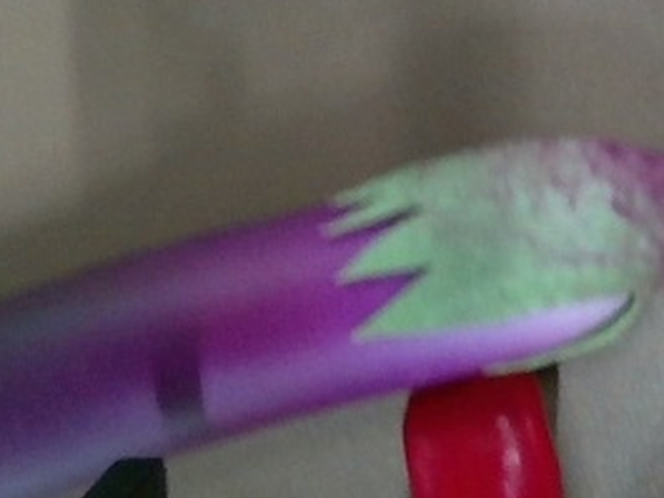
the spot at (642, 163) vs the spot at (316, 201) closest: the spot at (642, 163)
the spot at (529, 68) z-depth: 17.2 cm
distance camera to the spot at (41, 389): 18.1 cm
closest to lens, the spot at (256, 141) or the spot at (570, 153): the spot at (570, 153)
